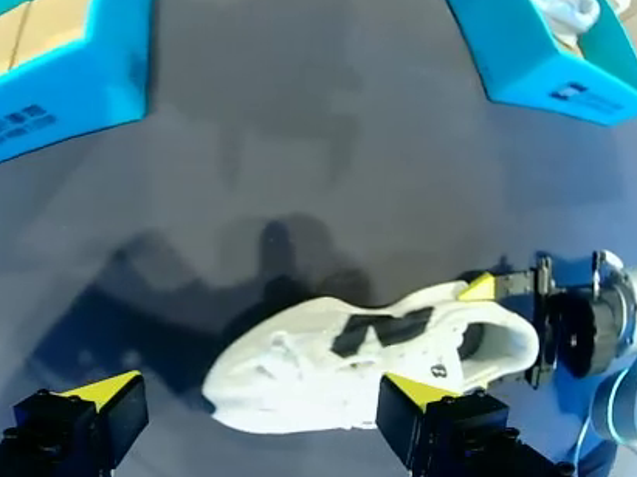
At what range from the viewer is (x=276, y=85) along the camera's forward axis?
313mm

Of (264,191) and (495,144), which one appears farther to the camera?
(495,144)

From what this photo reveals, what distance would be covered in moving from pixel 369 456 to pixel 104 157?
439 millimetres

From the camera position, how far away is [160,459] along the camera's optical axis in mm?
273

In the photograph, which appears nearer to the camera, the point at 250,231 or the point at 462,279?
the point at 250,231

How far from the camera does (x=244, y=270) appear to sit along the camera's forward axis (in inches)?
11.78

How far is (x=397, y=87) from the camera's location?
0.336m

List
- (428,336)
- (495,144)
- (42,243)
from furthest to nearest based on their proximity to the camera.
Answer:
(495,144), (42,243), (428,336)

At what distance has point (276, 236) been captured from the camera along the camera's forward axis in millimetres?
306

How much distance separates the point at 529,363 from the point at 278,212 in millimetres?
268

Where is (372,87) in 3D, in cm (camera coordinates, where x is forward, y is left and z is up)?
(33.1, -6.4, 16.4)

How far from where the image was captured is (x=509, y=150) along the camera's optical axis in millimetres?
360

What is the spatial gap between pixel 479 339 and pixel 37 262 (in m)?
0.473

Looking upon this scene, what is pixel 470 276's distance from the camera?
13.40 inches

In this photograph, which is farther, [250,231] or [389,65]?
[389,65]

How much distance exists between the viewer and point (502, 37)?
29.2cm

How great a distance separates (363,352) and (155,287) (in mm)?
200

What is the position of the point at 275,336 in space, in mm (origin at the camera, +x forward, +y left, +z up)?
(258, 34, -80)

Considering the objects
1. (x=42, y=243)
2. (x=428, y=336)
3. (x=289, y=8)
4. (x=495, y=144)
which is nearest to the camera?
(x=428, y=336)

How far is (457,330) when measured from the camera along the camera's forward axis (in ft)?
0.776

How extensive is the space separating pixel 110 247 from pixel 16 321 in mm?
168

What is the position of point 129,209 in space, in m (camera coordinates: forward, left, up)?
(0.282, 0.183, 0.030)

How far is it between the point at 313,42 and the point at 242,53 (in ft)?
0.264
